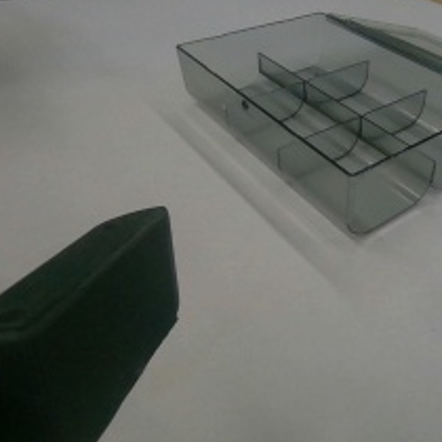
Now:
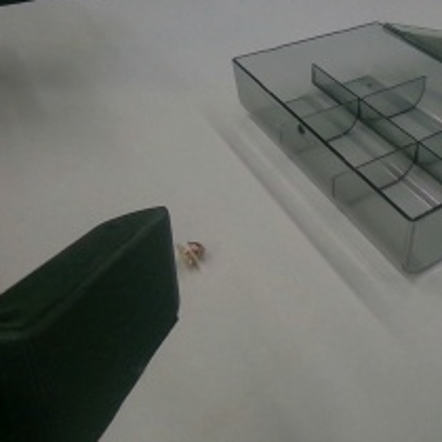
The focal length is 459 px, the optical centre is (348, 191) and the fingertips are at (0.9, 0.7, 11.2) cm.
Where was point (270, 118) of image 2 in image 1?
[216, 102]
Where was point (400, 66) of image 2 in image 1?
[345, 54]
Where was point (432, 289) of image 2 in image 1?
[379, 249]
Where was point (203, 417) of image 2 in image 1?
[151, 376]
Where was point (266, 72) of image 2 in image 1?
[211, 59]
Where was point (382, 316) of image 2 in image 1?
[329, 275]
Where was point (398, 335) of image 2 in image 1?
[346, 291]
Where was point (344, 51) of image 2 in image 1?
[290, 42]
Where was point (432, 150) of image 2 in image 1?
[375, 123]
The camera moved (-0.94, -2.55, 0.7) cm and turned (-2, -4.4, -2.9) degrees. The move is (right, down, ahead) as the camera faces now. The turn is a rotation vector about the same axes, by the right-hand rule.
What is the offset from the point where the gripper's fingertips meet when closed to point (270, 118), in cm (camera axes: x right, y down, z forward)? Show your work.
In image 1: (216, 102)
Lens distortion: small
With the camera's turn undone = (216, 102) rotated by (2, 4.4, 2.9) degrees = (258, 81)
Shift in y = 81 - 118 = -37 px
Pixels from centre = 81 - 191 = -110 px
Depth = (focal length * move down - pixels from centre * move ahead) / shift = (459 * (-2.55) - (-110) * 0.7) / (-37) = (-1170.45 - (-77)) / (-37) = -1093.45 / (-37) = 29.6 cm
Right of the camera = (x - centre x) * depth / focal length = (270 - 348) * 29.6 / 459 = -5.0 cm
Down from the camera = (y - centre y) * depth / focal length = (118 - 191) * 29.6 / 459 = -4.7 cm
From the fingertips = (right, down, depth) - fingertips = (-5.0, -4.7, 29.6) - (0.9, 0.7, 11.2) = (-5.9, -5.4, 18.4) cm
Between the fingers? no
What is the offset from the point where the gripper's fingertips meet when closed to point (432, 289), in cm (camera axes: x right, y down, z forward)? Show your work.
In image 1: (379, 249)
Lens distortion: small
With the camera's turn undone = (379, 249) rotated by (2, 4.4, 2.9) degrees = (412, 236)
Shift in y = 236 - 289 = -53 px
Pixels from centre = 236 - 191 = 45 px
Depth = (focal length * move down - pixels from centre * move ahead) / shift = (459 * (-2.55) - 45 * 0.7) / (-53) = (-1170.45 - 31.5) / (-53) = -1201.95 / (-53) = 22.7 cm
Right of the camera = (x - centre x) * depth / focal length = (432 - 348) * 22.7 / 459 = 4.2 cm
Down from the camera = (y - centre y) * depth / focal length = (289 - 191) * 22.7 / 459 = 4.8 cm
From the fingertips = (right, down, depth) - fingertips = (4.2, 4.8, 22.7) - (0.9, 0.7, 11.2) = (3.3, 4.1, 11.5) cm
Between the fingers? no
